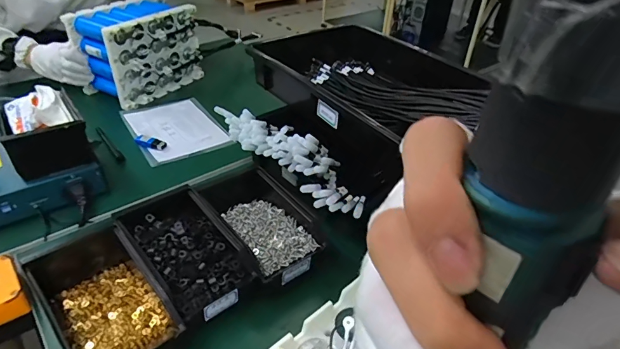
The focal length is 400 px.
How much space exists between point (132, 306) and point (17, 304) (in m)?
0.129

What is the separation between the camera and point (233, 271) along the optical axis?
1.597 feet

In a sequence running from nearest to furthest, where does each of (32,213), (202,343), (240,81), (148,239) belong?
(202,343) → (148,239) → (32,213) → (240,81)

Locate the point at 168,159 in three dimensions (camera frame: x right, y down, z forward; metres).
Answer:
(-0.255, -0.026, 0.724)

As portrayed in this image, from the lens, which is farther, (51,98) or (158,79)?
(158,79)

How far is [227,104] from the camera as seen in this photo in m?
1.204

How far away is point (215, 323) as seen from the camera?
45.5cm

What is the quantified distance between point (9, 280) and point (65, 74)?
55.0 cm

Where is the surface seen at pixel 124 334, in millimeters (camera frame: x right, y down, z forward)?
(-204, 176, 441)

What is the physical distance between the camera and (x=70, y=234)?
57.0 centimetres

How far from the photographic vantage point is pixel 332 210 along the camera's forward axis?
0.495 m

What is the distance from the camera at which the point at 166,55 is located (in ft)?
3.006

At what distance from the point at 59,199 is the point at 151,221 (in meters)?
0.186

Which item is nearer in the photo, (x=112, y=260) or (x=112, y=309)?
(x=112, y=309)

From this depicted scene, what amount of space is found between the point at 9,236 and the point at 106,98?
0.426m

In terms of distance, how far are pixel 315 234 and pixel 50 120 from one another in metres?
0.434

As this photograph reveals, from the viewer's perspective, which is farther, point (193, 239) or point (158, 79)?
point (158, 79)

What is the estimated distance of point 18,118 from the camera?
60.5 centimetres

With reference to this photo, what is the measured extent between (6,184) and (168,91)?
439 millimetres

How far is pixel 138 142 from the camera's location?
0.756m

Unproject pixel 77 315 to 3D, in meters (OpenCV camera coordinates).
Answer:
(-0.262, 0.159, 0.452)

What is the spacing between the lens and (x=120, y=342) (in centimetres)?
43.4

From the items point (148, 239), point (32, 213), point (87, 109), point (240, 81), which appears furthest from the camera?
point (240, 81)
